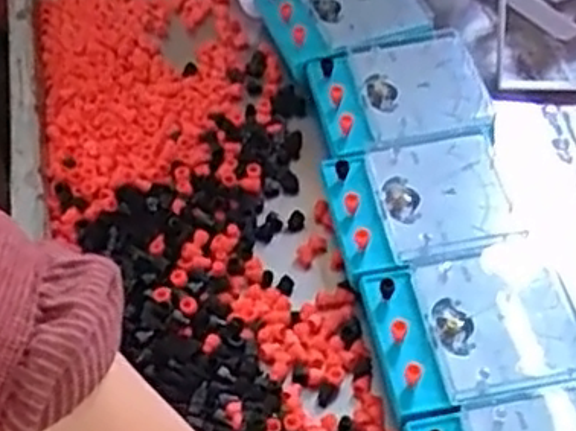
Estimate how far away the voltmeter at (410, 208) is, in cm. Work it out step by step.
Edges: (332, 223), (501, 177)
Real size ≈ 11.5 cm
Apparent size = sqrt((501 - 332)^2 + (223 - 177)^2) = 175 px
Focal length ≈ 900 px
Depth = focal length * real size / apparent size = 900 * 11.5 / 175 = 59.1 cm
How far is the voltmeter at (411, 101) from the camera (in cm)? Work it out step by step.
Edges: (316, 116), (481, 77)
Real size ≈ 12.3 cm
Apparent size = sqrt((481 - 316)^2 + (116 - 77)^2) = 170 px
Depth = focal length * real size / apparent size = 900 * 12.3 / 170 = 65.1 cm
